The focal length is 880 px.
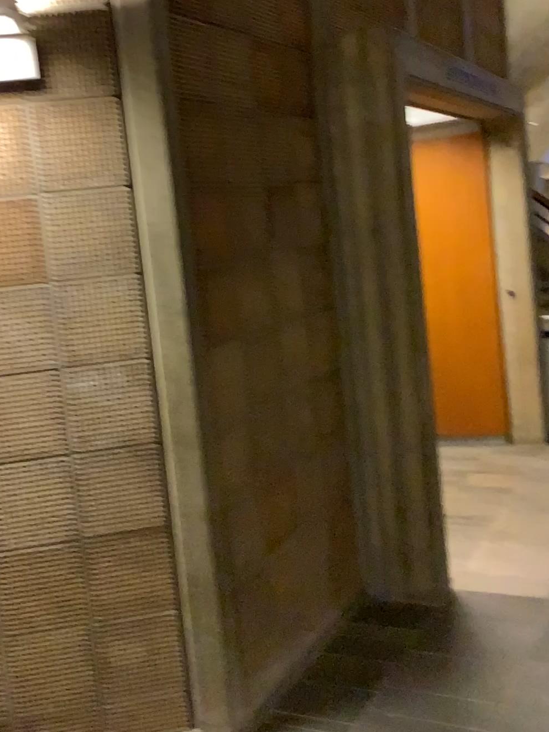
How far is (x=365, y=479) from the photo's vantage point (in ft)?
11.9

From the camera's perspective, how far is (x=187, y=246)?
8.35ft

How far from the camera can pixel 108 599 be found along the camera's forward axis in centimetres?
266

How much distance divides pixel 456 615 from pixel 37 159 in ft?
7.52

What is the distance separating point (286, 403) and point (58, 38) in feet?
4.69

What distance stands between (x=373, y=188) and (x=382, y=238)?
0.64 ft

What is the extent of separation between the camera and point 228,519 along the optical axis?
277cm

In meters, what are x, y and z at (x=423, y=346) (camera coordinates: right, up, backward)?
(0.60, 0.08, -3.58)

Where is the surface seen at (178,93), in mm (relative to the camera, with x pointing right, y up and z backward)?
(-281, 802, -2545)

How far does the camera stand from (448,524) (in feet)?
14.5

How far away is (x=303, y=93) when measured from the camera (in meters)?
3.32

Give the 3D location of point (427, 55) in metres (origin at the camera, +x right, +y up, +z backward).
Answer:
(0.68, 1.37, -3.84)

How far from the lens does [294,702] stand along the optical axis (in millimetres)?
2952

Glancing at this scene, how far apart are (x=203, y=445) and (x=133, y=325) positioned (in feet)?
1.34

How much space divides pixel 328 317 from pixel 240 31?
1144mm

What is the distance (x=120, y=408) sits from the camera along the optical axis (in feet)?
8.49

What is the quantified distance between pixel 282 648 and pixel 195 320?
1.23 m

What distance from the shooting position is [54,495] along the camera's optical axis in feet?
8.49
